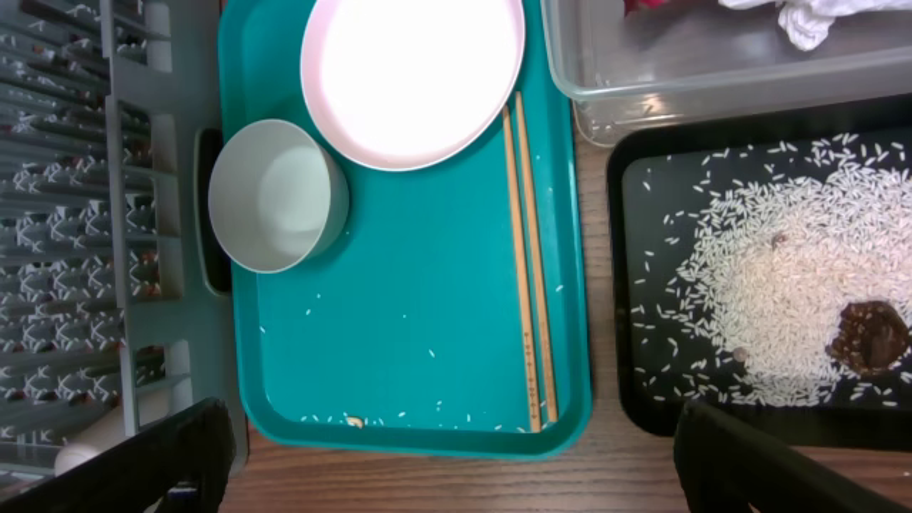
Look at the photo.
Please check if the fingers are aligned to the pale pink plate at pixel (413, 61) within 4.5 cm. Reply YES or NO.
NO
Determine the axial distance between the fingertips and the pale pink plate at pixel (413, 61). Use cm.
32.2 cm
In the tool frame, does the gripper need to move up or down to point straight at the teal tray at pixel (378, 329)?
down
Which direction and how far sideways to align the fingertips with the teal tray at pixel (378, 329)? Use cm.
left by 6.2 cm
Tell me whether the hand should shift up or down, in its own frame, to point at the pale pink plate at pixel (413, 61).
up
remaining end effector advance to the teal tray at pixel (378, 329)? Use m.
0.247 m
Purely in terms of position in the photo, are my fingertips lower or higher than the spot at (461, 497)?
higher
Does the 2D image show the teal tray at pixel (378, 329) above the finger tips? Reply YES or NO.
YES
